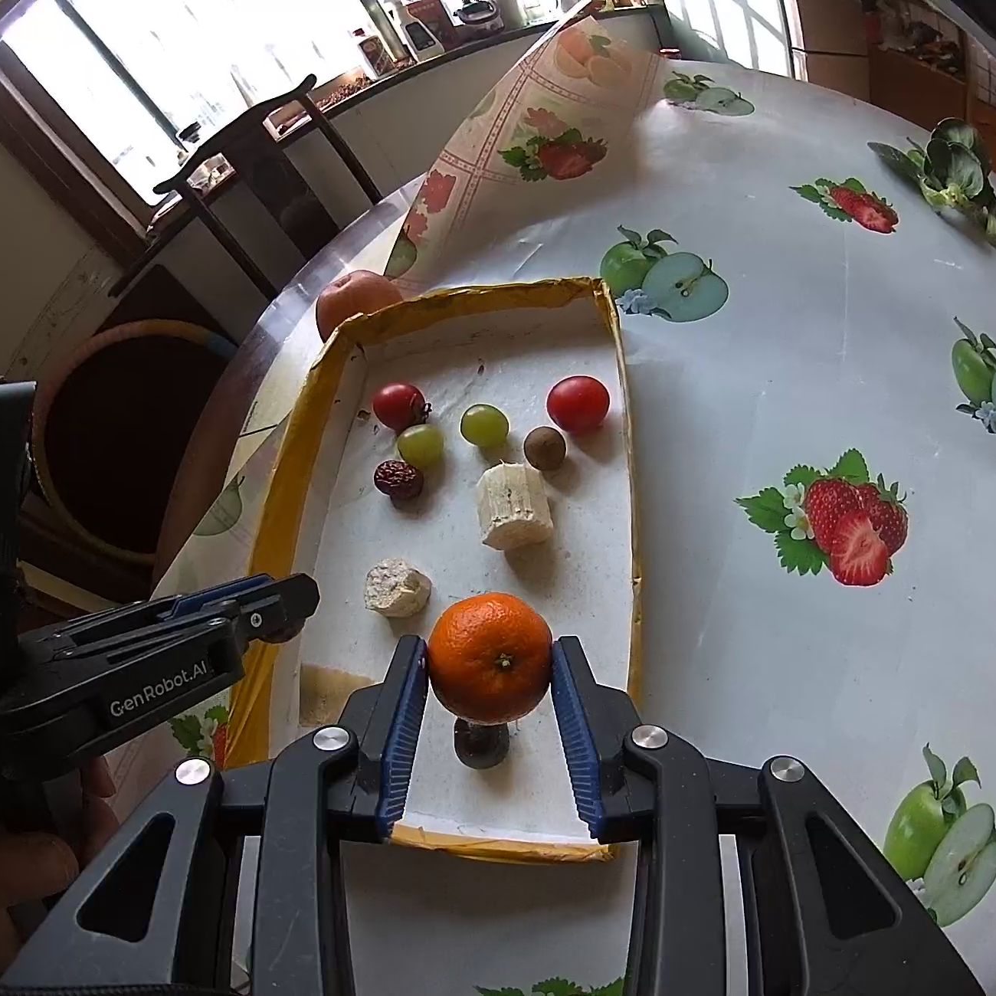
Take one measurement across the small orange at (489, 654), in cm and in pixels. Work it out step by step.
True size: about 3.5 cm
Edges: (489, 593), (489, 723)
Size in pixels = 723 - 593 = 130 px
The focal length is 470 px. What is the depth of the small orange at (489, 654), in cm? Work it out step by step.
Distance from the camera = focal length * true size / size in pixels = 470 * 3.5 / 130 = 12.7 cm
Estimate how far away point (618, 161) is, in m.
0.30
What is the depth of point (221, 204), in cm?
80.3
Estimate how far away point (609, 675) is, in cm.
19.1
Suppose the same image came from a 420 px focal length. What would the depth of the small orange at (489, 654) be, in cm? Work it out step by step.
Distance from the camera = focal length * true size / size in pixels = 420 * 3.5 / 130 = 11.3 cm
